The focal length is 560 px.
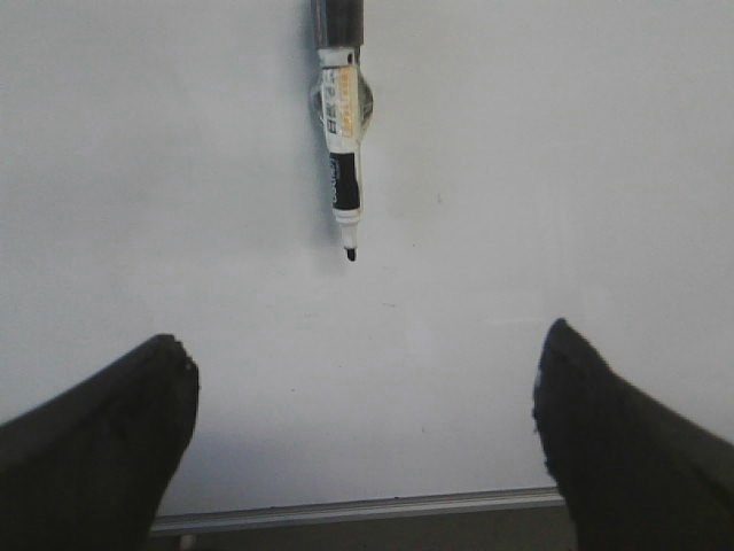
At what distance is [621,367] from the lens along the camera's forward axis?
0.356 m

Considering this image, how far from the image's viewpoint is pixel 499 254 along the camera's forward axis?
0.318m

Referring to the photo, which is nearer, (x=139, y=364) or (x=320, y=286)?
(x=139, y=364)

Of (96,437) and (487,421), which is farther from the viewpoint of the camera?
(487,421)

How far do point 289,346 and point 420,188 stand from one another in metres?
0.123

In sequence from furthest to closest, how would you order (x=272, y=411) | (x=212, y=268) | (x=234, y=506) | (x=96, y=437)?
(x=234, y=506)
(x=272, y=411)
(x=212, y=268)
(x=96, y=437)

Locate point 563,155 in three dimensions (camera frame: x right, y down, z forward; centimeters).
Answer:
(10.2, -4.9, 29.5)

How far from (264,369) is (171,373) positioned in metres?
0.249

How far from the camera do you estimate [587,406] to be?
3.63 inches

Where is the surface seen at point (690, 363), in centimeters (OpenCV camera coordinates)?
(20.3, 7.1, 35.7)

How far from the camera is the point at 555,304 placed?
1.096 feet

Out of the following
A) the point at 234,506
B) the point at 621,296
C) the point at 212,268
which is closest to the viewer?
the point at 212,268

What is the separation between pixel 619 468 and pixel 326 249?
240mm

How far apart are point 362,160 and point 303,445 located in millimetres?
195

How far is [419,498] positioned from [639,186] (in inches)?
9.89

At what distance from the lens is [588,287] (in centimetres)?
33.0

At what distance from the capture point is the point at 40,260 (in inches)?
12.00

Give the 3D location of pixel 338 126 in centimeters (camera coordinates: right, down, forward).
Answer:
(-1.3, -5.7, 26.0)

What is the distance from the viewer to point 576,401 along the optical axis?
9.6 cm

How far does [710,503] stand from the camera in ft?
0.211

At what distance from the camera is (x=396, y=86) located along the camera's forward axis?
0.276m

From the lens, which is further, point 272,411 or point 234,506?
point 234,506

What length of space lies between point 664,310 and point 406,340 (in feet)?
0.510
